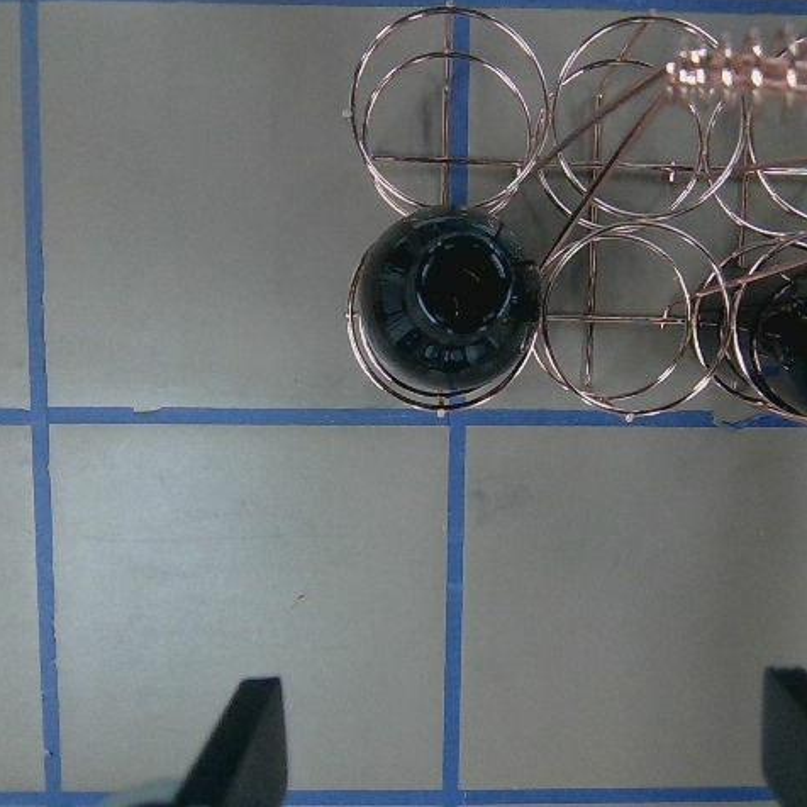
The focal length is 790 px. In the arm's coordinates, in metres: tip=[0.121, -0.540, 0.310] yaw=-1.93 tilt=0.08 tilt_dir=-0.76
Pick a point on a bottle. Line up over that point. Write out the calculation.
Bottle: at (416, 272)
Spot straight below the gripper: (465, 478)
Gap right in the image ≈ -0.021 m
Gap up in the image ≈ 0.100 m
Image right, in the arm's axes = (cos(yaw), sin(yaw)) = (cos(-1.93), sin(-1.93)) = (-0.352, -0.936)
Image up, in the arm's axes = (-sin(yaw), cos(yaw)) = (0.936, -0.352)
Move = gap right * image right + gap up * image up = -0.021 * (-0.352, -0.936) + 0.100 * (0.936, -0.352) = (0.101, -0.016) m
New position = tip + move = (0.121, -0.540) + (0.101, -0.016) = (0.222, -0.556) m
Distance to move = sqrt(0.101^2 + (-0.016)^2) = 0.102 m
Lined up already (within 0.02 m)? 0.102 >= 0.02, so no
